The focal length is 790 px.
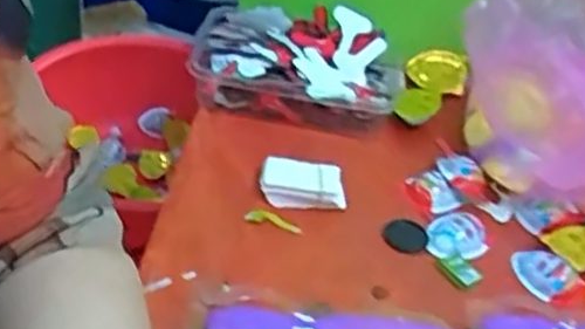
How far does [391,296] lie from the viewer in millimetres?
499

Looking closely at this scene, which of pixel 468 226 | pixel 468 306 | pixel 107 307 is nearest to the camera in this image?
pixel 107 307

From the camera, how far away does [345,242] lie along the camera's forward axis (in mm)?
537

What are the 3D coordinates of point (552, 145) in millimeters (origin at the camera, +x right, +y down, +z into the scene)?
(174, -13, 533)

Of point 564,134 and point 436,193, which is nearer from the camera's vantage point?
point 564,134

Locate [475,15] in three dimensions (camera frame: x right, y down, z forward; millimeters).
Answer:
(145, -118, 627)

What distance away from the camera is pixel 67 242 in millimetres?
337

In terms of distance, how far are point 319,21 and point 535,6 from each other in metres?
0.179

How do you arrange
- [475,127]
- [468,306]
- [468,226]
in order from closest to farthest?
[468,306]
[468,226]
[475,127]

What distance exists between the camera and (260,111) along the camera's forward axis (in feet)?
2.113

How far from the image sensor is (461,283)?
0.512m

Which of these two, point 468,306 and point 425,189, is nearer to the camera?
point 468,306

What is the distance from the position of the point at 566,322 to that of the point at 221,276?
0.213 m

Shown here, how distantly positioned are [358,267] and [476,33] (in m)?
0.220

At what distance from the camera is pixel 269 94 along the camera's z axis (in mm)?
620

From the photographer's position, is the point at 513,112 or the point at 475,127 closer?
the point at 513,112

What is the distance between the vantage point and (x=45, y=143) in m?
0.325

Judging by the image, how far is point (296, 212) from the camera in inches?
21.81

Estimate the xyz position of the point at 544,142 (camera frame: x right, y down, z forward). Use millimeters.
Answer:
(171, -15, 541)

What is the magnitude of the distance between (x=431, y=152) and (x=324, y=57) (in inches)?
4.72

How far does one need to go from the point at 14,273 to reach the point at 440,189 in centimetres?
34.3

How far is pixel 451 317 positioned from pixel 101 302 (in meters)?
0.235

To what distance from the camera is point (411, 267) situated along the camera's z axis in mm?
521
